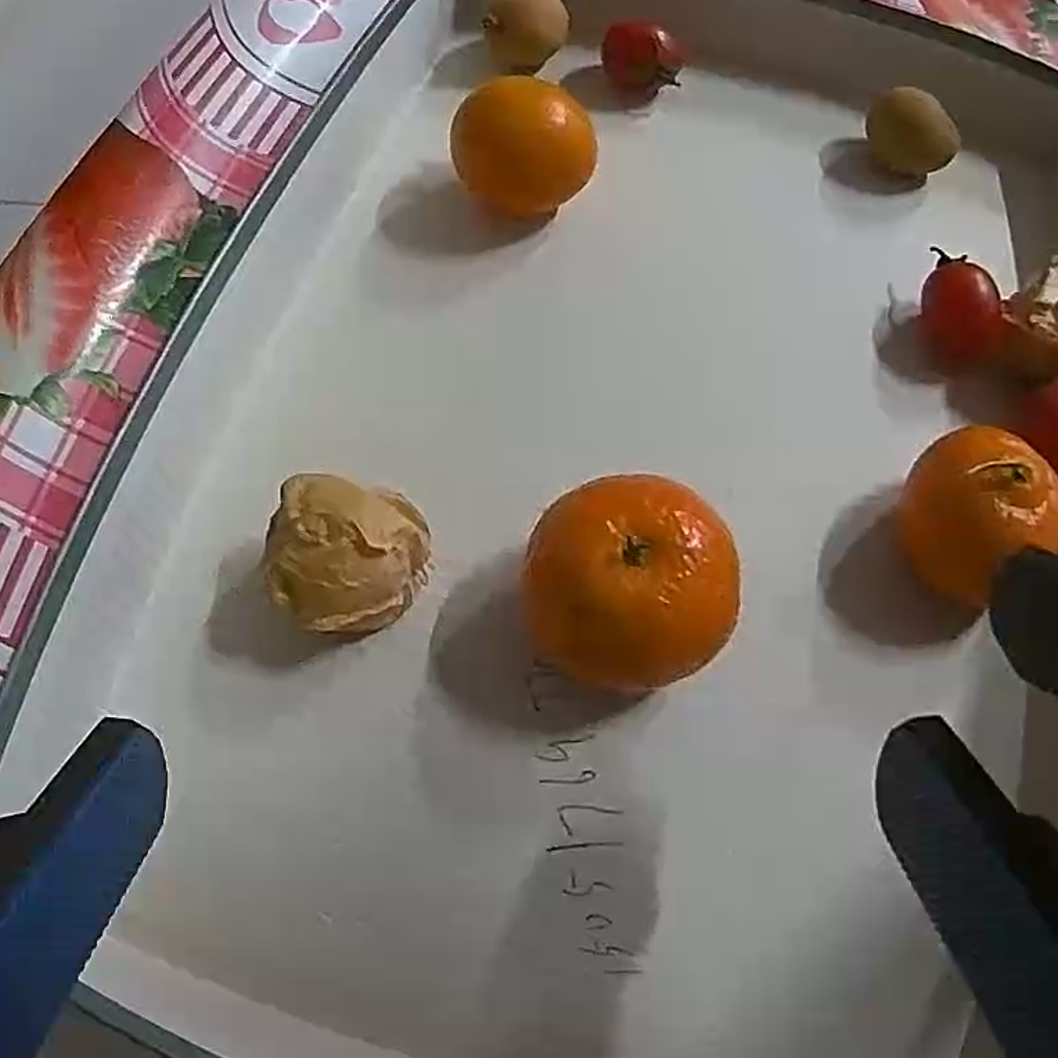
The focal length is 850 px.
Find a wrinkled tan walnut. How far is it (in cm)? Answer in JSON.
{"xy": [344, 547], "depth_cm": 14.2}
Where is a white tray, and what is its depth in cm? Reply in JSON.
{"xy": [351, 922], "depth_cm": 13.7}
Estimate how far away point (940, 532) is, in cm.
14.6
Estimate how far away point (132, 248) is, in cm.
19.2
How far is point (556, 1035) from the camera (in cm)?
12.8
